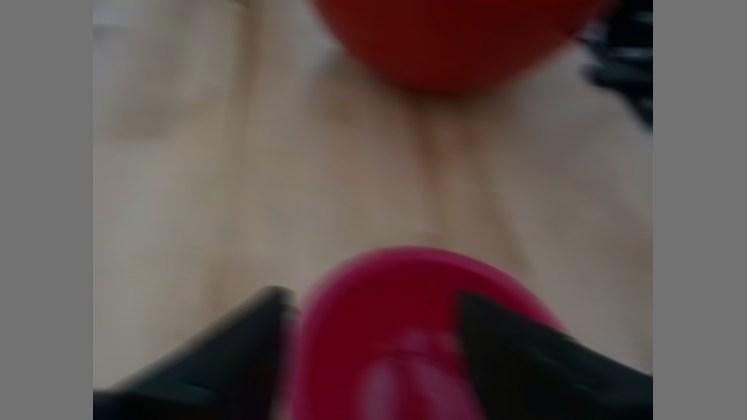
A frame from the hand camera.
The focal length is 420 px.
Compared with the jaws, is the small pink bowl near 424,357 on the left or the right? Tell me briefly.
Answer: The small pink bowl near 424,357? right.
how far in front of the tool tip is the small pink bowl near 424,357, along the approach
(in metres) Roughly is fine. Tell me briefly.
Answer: Still 0.09m.
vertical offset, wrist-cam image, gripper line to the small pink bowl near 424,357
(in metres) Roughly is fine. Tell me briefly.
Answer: 0.08m down.
